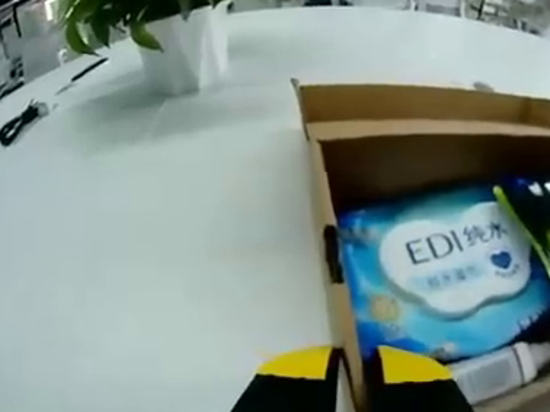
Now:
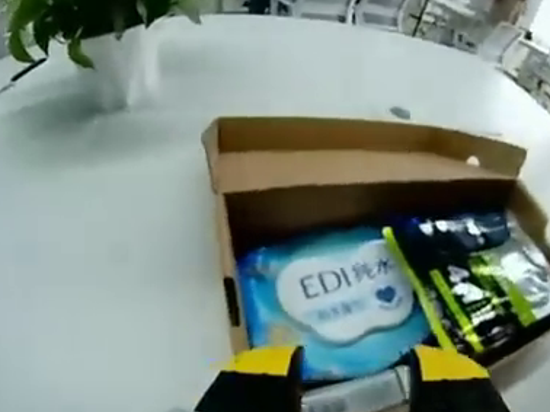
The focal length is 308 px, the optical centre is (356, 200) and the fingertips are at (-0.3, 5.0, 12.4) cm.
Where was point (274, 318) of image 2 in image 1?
[375, 288]
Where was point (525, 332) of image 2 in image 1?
out of view
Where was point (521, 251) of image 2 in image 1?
out of view
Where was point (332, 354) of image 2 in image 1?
[445, 328]
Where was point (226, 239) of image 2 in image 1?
[325, 193]
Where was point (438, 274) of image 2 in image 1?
out of view
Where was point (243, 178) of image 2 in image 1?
[338, 133]
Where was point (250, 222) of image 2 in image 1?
[348, 182]
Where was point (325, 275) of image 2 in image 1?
[434, 239]
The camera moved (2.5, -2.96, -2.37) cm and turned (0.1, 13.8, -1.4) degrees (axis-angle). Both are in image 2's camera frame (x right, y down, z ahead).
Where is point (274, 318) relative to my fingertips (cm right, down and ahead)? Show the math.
In image 1: (375, 288)
Lens distortion: too large to triangulate
Depth by eye ≈ 19.5 cm
Right of the camera ≈ -5.6 cm
Down from the camera ≈ 8.1 cm
Offset = (right, down, depth) − fingertips = (-5.6, 8.1, 19.5) − (-0.3, 5.0, 12.4) = (-5.3, 3.1, 7.1) cm
Between the fingers? no
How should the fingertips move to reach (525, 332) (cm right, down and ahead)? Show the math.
In image 1: out of view, so can't triangulate
Depth by eye ≈ 19.3 cm
Right of the camera ≈ 13.0 cm
Down from the camera ≈ 10.1 cm
Offset = (right, down, depth) − fingertips = (13.0, 10.1, 19.3) − (-0.3, 5.0, 12.4) = (13.3, 5.1, 6.9) cm
Between the fingers? no
